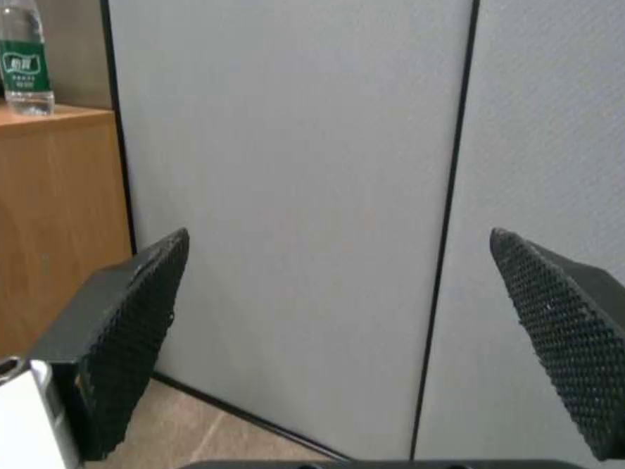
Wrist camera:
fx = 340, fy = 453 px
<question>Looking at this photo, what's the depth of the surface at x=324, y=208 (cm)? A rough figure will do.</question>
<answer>approximately 48 cm</answer>
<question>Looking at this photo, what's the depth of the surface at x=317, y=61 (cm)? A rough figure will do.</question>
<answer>approximately 43 cm</answer>
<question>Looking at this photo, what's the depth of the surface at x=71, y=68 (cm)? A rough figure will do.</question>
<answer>approximately 60 cm</answer>
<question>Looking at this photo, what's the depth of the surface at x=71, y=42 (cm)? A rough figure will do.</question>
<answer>approximately 59 cm</answer>
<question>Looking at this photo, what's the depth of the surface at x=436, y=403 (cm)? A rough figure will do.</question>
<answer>approximately 49 cm</answer>
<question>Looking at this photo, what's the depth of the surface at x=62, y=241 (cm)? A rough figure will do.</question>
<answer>approximately 52 cm</answer>
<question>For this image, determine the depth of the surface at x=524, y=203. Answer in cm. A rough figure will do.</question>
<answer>approximately 39 cm</answer>
